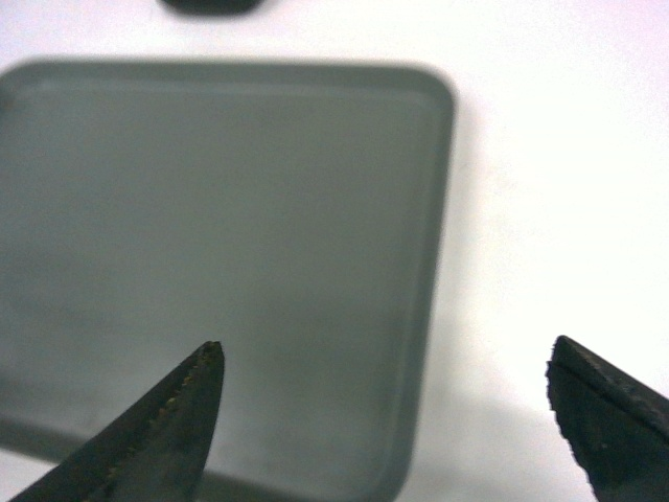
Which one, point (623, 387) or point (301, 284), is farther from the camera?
point (301, 284)

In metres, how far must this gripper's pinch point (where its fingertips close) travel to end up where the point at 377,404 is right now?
0.082

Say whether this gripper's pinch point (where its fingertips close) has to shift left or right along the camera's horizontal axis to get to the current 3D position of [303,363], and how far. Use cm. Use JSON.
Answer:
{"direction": "left", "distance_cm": 2.7}

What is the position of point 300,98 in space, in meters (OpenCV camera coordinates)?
(-0.027, -0.101, 0.265)

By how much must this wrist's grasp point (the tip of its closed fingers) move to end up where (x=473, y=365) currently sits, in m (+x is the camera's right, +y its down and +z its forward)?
(0.046, 0.023, 0.077)

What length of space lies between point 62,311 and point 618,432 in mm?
246

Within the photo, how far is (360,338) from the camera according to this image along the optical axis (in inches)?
7.41

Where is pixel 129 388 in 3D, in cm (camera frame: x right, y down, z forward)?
(-10.1, 6.2, 19.6)

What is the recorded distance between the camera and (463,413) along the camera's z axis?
6.67 inches

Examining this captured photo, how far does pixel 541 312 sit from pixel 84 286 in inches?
9.15

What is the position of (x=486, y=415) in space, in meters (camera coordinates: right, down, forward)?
(0.058, 0.064, 0.168)

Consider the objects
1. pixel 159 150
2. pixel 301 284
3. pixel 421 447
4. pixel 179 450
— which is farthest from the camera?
pixel 159 150

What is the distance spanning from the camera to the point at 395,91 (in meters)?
0.253

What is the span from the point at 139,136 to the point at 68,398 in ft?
0.543

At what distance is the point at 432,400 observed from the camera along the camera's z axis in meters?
0.174

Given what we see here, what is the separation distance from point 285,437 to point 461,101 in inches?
8.06

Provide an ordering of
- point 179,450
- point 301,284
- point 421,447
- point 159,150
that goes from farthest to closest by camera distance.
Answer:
point 159,150 → point 301,284 → point 421,447 → point 179,450

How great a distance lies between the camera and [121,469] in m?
0.062

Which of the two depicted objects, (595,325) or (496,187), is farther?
(496,187)

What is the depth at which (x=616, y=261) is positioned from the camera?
19.3 centimetres

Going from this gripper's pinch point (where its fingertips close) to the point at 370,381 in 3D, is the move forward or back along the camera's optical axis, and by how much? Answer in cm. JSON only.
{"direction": "forward", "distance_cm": 7.8}

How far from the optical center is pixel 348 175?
0.232 meters

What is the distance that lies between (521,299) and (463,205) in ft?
0.183

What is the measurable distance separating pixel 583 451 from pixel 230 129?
0.809 ft

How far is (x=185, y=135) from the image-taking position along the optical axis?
26.7cm

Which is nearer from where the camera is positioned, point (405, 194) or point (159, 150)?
point (405, 194)

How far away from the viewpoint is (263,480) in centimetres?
16.8
